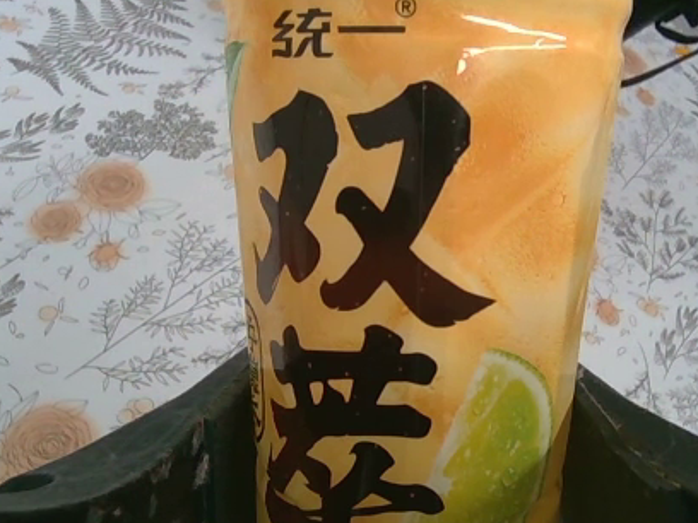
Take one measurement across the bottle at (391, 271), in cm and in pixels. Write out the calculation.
Actual size ≈ 5.0 cm
Opposite edges: (243, 271), (589, 271)
Apparent size = 589 - 243 = 346 px
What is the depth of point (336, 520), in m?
0.096
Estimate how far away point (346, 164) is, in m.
0.083
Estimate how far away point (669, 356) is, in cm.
47.2
